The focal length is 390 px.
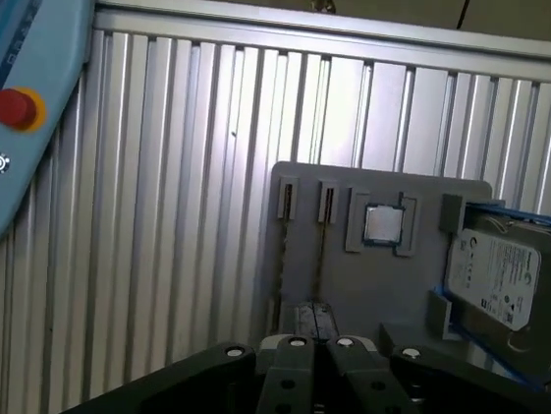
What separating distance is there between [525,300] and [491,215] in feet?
0.240

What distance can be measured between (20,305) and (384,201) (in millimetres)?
362

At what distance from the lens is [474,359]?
14.81 inches

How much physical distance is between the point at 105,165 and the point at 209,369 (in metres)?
0.309

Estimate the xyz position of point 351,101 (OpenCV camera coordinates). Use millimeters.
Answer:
(70, -97, 355)

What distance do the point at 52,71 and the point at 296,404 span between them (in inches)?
13.40

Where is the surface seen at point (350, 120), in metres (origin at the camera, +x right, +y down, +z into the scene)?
(0.069, -0.080, 0.357)

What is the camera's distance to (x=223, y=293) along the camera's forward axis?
1.228 feet

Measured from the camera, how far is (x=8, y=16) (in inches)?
12.43

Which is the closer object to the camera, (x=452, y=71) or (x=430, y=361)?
(x=430, y=361)

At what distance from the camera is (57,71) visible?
12.59 inches

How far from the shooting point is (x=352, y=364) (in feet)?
0.326

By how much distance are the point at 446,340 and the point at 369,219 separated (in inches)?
5.73

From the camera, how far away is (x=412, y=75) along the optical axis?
1.159 feet

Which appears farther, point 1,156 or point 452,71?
point 452,71

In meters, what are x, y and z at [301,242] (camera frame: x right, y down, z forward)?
(0.024, 0.033, 0.359)

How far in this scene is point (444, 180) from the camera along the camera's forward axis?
354mm

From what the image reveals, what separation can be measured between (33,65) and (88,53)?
44 mm

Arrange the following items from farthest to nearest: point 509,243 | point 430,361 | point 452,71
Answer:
point 452,71
point 509,243
point 430,361

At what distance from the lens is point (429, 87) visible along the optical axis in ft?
1.157

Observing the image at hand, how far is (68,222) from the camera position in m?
0.368

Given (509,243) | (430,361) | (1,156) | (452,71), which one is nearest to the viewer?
(430,361)

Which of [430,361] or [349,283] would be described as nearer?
[430,361]
